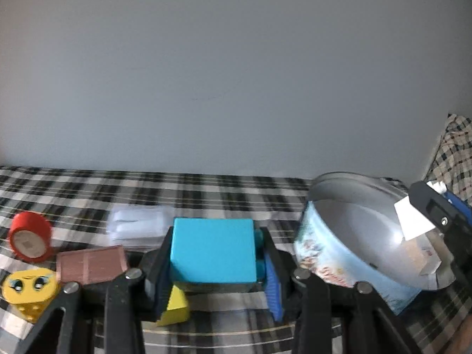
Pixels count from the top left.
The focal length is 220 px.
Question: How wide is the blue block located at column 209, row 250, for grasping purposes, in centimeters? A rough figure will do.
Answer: 4 centimeters

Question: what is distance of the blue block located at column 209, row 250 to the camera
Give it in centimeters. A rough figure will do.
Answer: 10 centimeters

